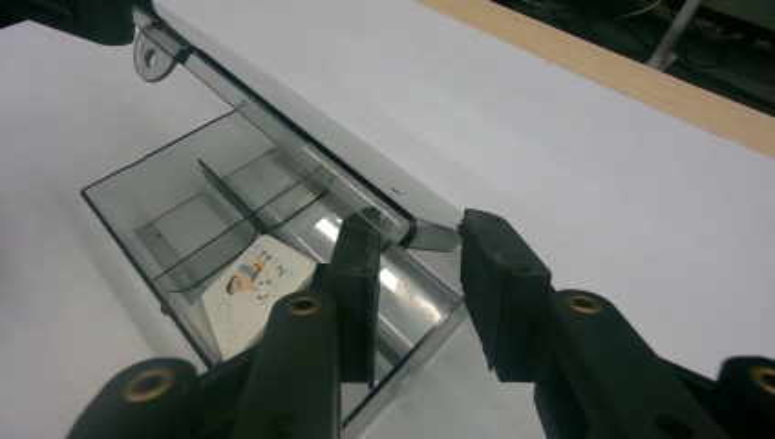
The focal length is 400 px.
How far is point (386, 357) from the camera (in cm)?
20.3
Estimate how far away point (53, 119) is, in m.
0.304
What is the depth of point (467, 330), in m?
0.212
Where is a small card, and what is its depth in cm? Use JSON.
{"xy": [269, 271], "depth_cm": 19.3}
